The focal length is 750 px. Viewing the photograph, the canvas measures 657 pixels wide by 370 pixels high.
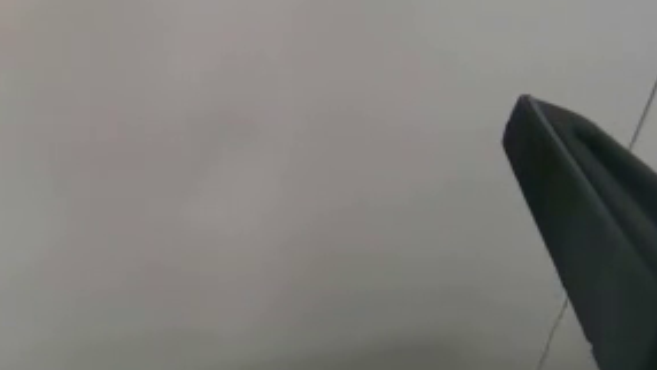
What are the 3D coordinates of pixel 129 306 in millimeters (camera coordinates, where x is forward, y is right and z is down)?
(455, -124, 76)

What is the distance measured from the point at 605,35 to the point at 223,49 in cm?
19.6

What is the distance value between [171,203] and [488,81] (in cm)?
18.0

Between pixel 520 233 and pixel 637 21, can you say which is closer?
pixel 637 21

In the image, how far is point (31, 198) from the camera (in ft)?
1.250

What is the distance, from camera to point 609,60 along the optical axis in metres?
0.422

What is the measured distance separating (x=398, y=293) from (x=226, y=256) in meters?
0.124

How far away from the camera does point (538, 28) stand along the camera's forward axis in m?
0.395

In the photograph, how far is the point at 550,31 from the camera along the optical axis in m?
0.398

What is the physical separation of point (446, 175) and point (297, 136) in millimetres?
97

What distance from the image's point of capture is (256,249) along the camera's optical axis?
0.449 meters

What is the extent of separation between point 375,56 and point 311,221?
0.112 metres

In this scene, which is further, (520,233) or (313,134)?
(520,233)

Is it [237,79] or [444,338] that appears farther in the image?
[444,338]

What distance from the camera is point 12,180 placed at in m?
0.370

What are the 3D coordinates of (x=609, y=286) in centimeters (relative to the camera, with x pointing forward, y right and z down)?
(11.0, 3.7, 1.3)

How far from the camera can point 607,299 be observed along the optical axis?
11.1 centimetres

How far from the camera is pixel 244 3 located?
34.0 centimetres

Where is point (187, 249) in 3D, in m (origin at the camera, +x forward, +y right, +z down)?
(0.435, -0.084, 0.038)

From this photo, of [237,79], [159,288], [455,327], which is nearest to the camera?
[237,79]

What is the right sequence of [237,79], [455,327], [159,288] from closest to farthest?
[237,79] → [159,288] → [455,327]

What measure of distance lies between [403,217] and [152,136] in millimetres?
164

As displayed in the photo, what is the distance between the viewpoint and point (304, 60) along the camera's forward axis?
36.9 cm
